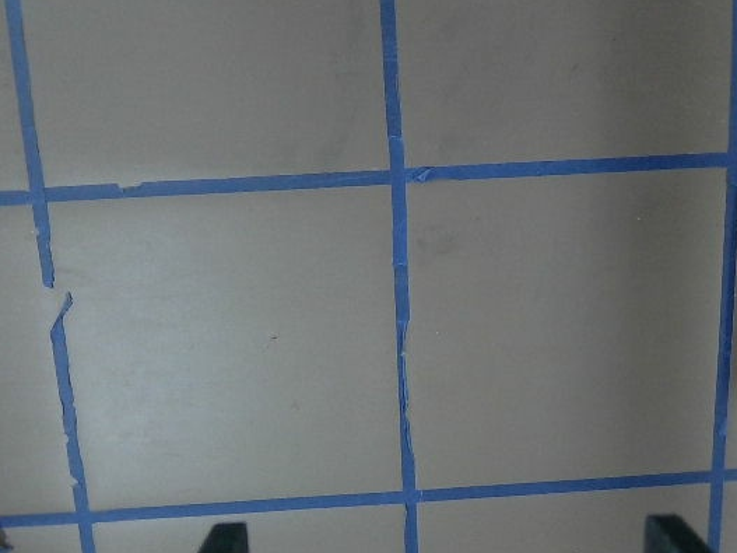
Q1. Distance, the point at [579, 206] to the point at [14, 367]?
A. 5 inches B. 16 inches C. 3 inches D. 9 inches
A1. B

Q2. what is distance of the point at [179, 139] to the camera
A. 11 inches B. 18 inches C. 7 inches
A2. B

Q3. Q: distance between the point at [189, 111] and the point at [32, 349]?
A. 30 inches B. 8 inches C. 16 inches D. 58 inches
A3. B

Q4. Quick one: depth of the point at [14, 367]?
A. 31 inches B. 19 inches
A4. B

